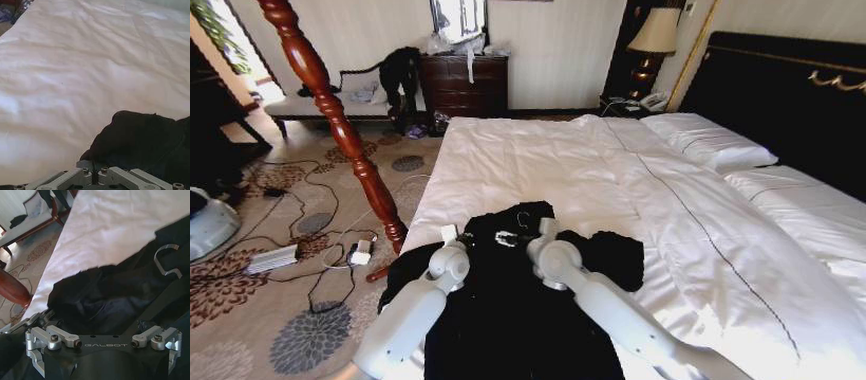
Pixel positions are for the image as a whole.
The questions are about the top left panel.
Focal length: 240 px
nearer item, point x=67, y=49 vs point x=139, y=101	Point x=139, y=101
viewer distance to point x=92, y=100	18 in
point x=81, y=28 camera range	32 in
